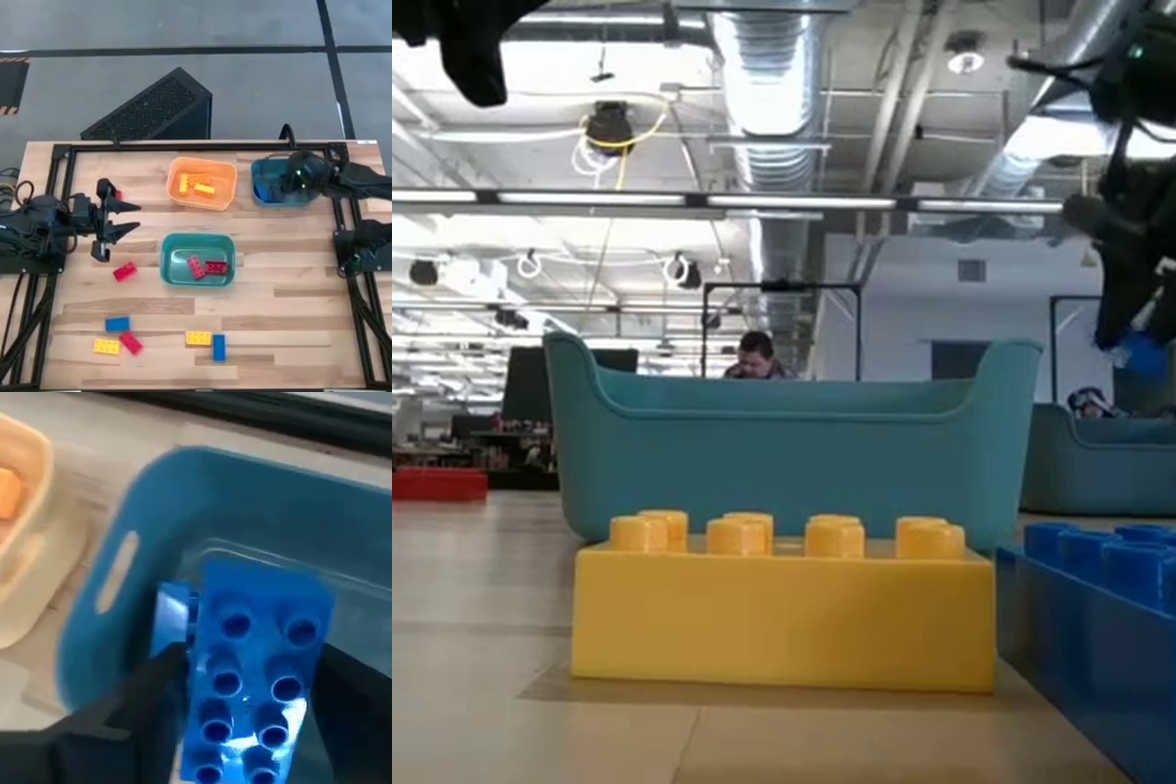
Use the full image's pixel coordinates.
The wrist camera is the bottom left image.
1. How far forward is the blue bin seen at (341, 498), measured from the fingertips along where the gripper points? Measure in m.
The forward distance from the fingertips along the tool axis to the blue bin seen at (341, 498) is 0.096m.
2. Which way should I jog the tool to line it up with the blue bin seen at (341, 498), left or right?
Aligning the TCP with the blue bin seen at (341, 498) requires a shift to the right.
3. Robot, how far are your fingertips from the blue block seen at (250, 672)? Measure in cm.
The straight-line distance between the gripper tips and the blue block seen at (250, 672) is 1.9cm.
